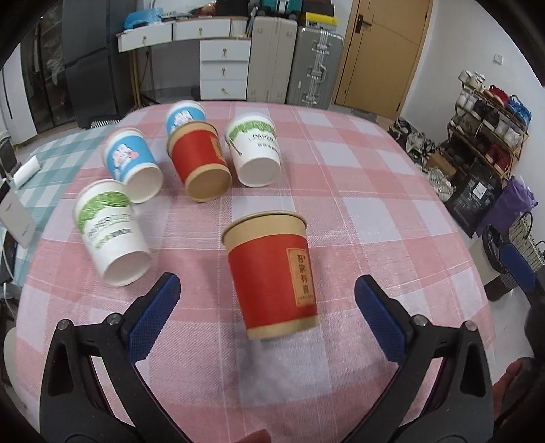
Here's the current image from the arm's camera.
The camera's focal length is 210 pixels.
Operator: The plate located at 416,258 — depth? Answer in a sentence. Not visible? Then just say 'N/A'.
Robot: N/A
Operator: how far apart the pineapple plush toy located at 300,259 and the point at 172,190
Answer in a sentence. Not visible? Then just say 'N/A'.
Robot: N/A
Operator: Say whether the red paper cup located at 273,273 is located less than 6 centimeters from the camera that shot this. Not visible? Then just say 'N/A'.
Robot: no
